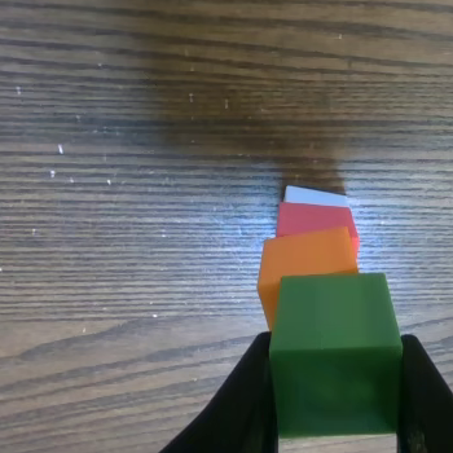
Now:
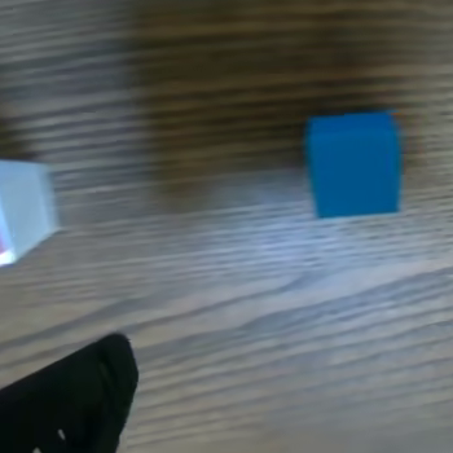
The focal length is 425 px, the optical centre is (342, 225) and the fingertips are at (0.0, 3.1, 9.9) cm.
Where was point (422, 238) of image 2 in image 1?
out of view
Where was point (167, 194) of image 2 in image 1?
[448, 232]
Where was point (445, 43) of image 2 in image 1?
out of view
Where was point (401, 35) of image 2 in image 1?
out of view
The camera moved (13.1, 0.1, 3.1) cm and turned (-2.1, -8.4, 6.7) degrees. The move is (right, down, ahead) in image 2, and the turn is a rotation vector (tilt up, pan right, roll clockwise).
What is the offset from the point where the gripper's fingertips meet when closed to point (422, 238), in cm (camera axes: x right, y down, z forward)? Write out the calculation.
Match in image 1: out of view, so can't triangulate
Estimated depth ≈ 16.3 cm
Right of the camera = (x − centre x) × depth ÷ focal length = (422 − 342) × 16.3 ÷ 425 = 3.1 cm
Down from the camera = (y − centre y) × depth ÷ focal length = (238 − 225) × 16.3 ÷ 425 = 0.5 cm
Offset = (right, down, depth) − fingertips = (3.1, 0.5, 16.3) − (0.0, 3.1, 9.9) = (3.1, -2.6, 6.4) cm
Would closing now pinch that exact spot? no
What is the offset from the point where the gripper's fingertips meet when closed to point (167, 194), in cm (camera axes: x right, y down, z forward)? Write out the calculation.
Match in image 1: (448, 232)
Lens distortion: small
With the camera's turn undone = (448, 232) rotated by (2.1, 8.4, -6.7) degrees = (516, 200)
Shift in x = 516 − 167 = 349 px
Pixels from centre = 516 − 342 = 174 px
Depth = (focal length × move right − pixels from centre × move ahead) ÷ shift = (425 × 13.1 − 174 × 3.1) ÷ 349 = (5567.5 − 539.4) ÷ 349 = 5028.1 ÷ 349 = 14.4 cm
Right of the camera = (x − centre x) × depth ÷ focal length = (167 − 342) × 14.4 ÷ 425 = -5.9 cm
Down from the camera = (y − centre y) × depth ÷ focal length = (194 − 225) × 14.4 ÷ 425 = -1.1 cm
Offset = (right, down, depth) − fingertips = (-5.9, -1.1, 14.4) − (0.0, 3.1, 9.9) = (-5.9, -4.2, 4.5) cm
Would closing now pinch that exact spot? no
